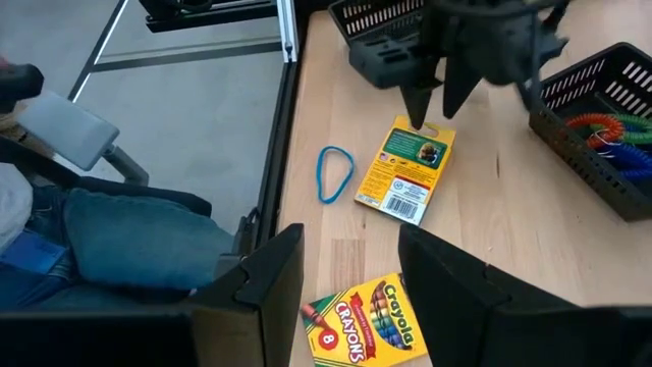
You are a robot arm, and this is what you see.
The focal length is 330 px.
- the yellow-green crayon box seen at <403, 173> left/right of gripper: right
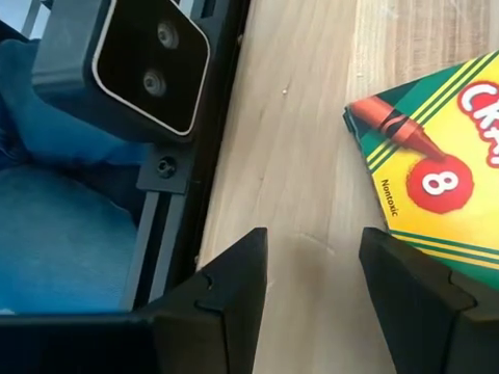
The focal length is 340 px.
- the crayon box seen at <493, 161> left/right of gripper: right
